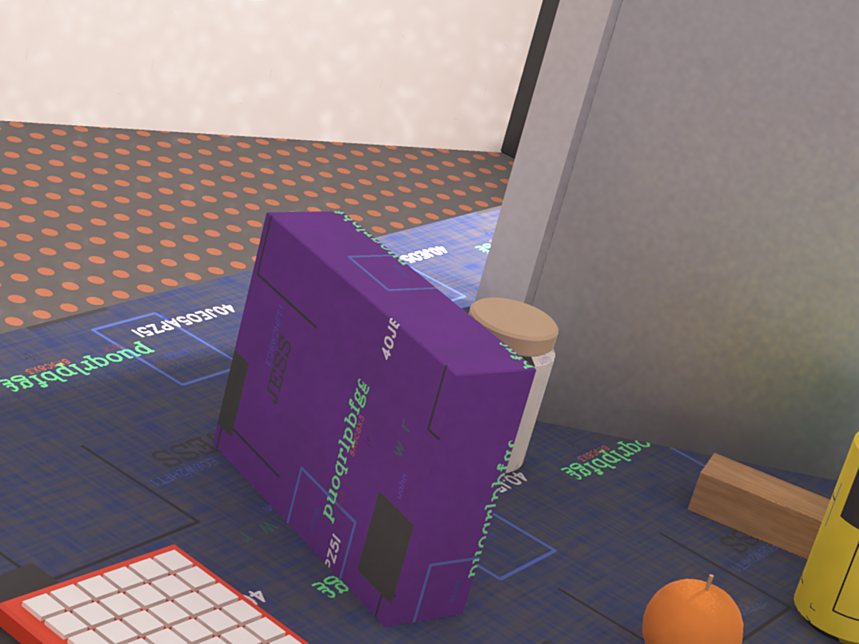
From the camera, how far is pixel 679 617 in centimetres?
116.4

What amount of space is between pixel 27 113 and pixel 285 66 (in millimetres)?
529

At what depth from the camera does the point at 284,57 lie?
3.946 meters

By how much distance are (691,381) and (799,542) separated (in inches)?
6.03

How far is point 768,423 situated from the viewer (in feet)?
4.833

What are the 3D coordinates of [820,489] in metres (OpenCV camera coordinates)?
(0.290, 0.125, 1.475)

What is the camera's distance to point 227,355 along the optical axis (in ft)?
4.698

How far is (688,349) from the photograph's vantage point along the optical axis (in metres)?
1.444

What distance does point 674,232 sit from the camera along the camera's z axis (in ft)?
4.608

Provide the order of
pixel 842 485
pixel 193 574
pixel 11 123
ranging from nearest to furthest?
pixel 193 574
pixel 842 485
pixel 11 123

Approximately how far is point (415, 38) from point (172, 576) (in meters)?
3.035

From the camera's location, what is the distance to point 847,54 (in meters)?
1.357

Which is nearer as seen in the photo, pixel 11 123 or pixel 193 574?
pixel 193 574

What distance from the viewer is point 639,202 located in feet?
4.572

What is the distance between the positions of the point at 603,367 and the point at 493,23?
108.93 inches

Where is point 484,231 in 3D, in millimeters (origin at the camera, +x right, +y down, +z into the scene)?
(50, -82, 1791)
